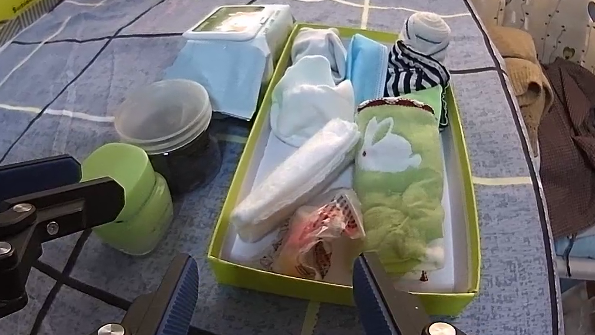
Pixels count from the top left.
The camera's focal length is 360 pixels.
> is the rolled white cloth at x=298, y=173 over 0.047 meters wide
No
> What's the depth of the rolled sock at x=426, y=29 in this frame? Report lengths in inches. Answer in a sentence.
The estimated depth of the rolled sock at x=426, y=29 from the camera is 10.7 inches.
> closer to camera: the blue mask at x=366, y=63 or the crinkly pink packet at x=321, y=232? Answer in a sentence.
In the comparison between the blue mask at x=366, y=63 and the crinkly pink packet at x=321, y=232, the closer to the camera is the crinkly pink packet.
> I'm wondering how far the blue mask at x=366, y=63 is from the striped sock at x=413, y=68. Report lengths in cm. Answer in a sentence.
A straight line from the striped sock at x=413, y=68 to the blue mask at x=366, y=63 would be 4.3 centimeters long.
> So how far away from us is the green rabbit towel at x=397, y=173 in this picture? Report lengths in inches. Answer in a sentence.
From where the picture was taken, the green rabbit towel at x=397, y=173 is about 8.3 inches away.
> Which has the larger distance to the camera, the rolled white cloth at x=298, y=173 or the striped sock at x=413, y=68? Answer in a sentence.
Checking the rolled white cloth at x=298, y=173 against the striped sock at x=413, y=68, the farther from the camera turns out to be the striped sock.
